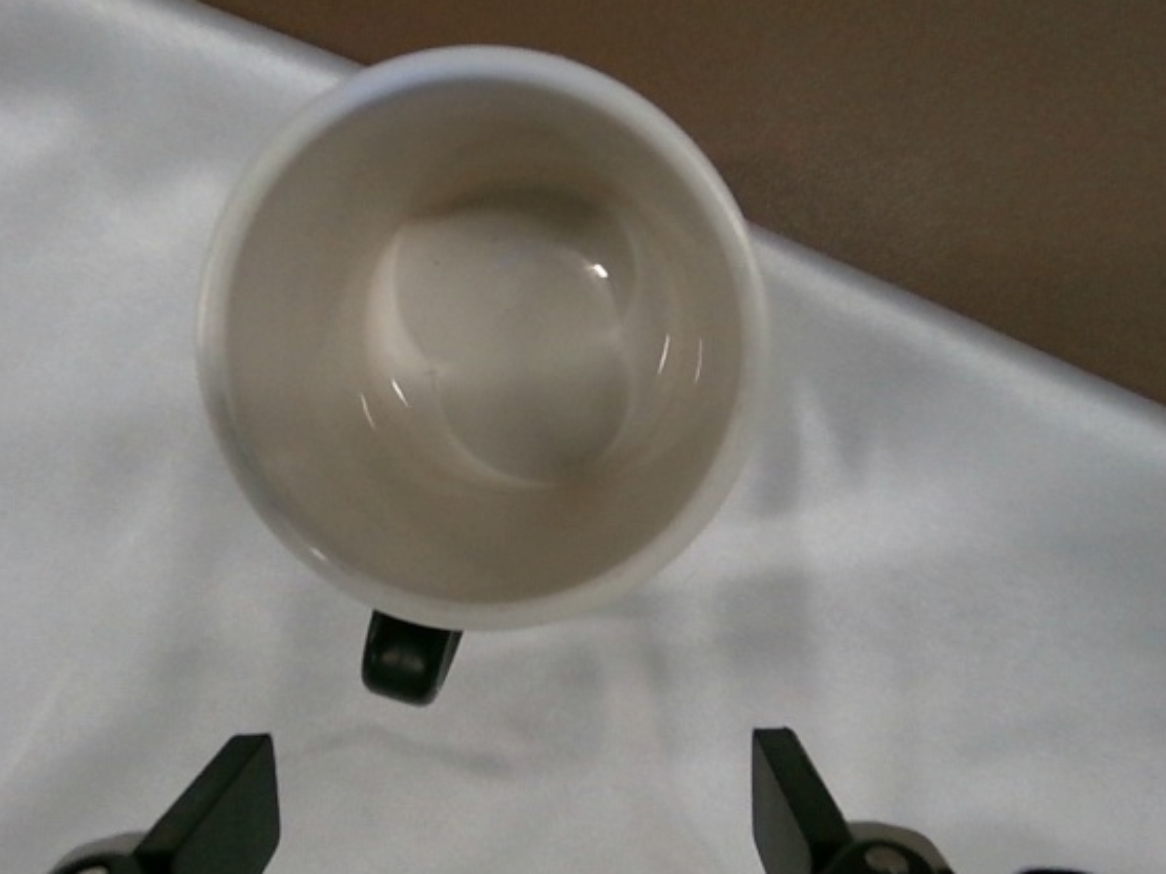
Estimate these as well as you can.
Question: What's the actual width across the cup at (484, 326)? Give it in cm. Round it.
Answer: 13

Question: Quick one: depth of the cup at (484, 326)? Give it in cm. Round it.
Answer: 22

